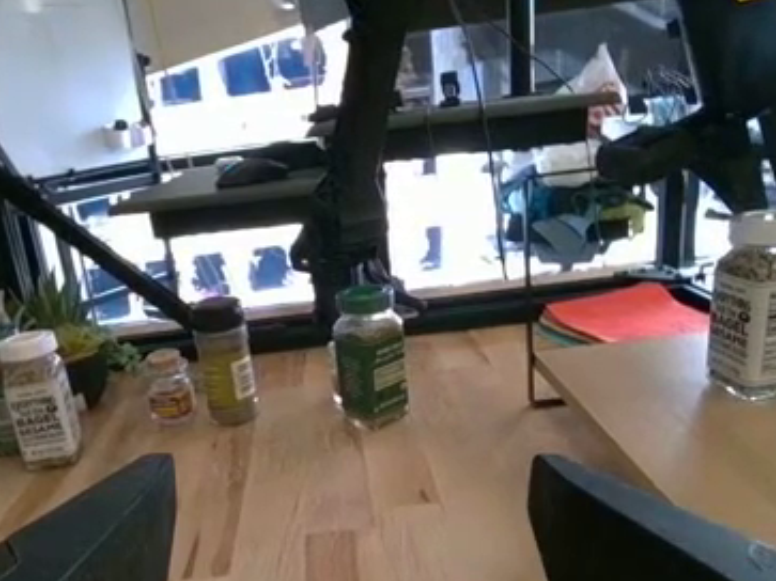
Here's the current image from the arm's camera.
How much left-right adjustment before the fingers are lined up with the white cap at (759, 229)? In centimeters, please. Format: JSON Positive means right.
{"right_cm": 25.4}
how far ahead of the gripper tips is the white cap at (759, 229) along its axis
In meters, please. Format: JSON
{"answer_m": 0.296}
